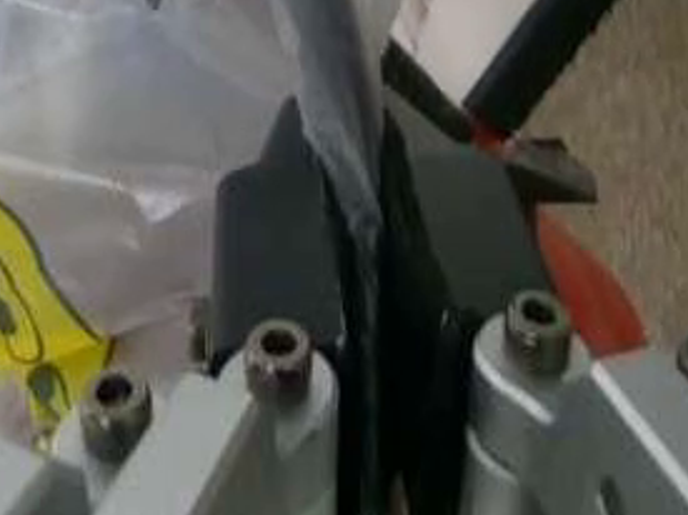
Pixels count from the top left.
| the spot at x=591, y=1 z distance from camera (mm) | 552 |
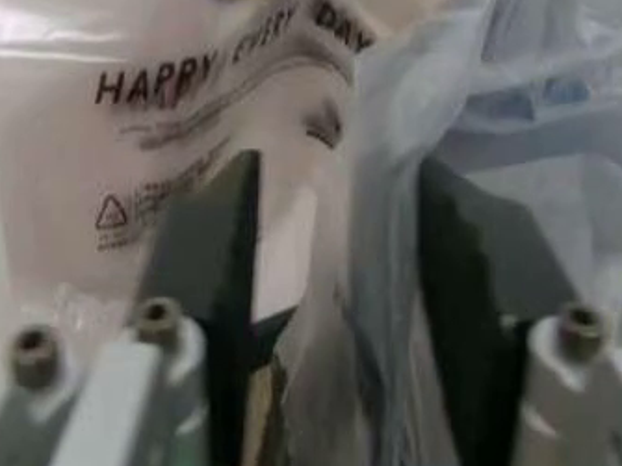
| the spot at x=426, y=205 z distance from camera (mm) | 125 |
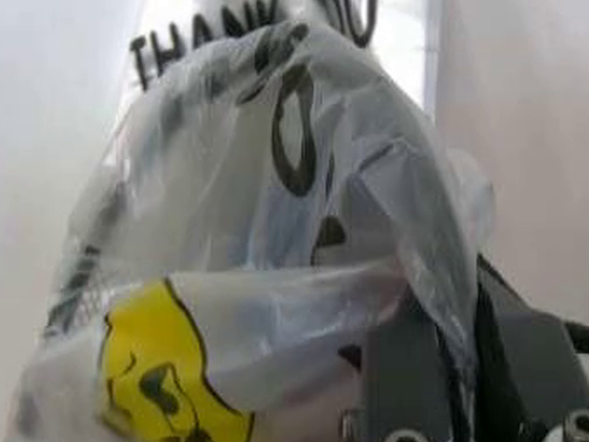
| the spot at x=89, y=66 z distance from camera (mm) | 482 |
